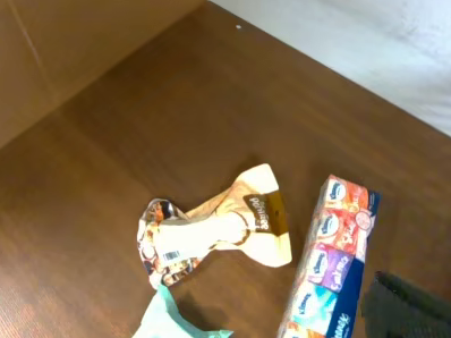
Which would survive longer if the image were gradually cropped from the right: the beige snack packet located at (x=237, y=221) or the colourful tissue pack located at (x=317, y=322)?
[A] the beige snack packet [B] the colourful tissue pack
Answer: [A] the beige snack packet
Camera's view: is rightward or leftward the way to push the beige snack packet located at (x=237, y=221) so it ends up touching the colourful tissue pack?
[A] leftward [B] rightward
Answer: [B] rightward
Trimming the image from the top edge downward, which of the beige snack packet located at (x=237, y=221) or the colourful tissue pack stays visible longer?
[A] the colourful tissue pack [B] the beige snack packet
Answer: [A] the colourful tissue pack
